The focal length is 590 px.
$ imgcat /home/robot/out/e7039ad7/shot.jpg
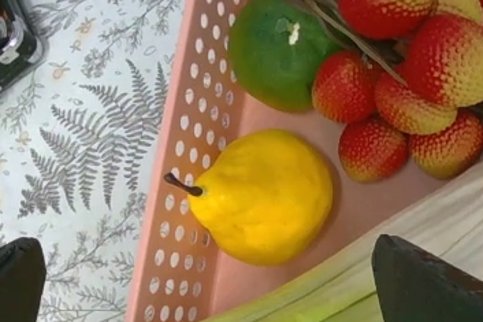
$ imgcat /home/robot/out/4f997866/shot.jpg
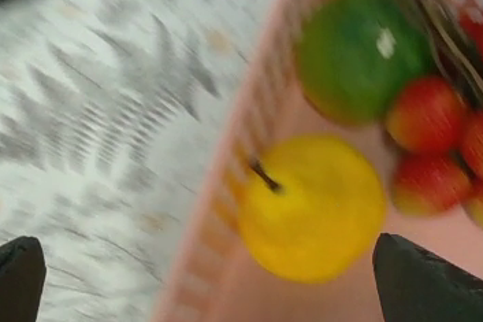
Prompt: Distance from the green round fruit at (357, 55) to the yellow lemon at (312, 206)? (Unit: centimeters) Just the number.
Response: 9.0

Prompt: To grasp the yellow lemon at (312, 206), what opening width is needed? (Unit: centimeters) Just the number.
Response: 7.3

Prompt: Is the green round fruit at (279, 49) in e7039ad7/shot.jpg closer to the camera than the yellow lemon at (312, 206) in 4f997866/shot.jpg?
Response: no

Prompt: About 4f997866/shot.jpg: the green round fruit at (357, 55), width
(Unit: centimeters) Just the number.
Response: 6.5

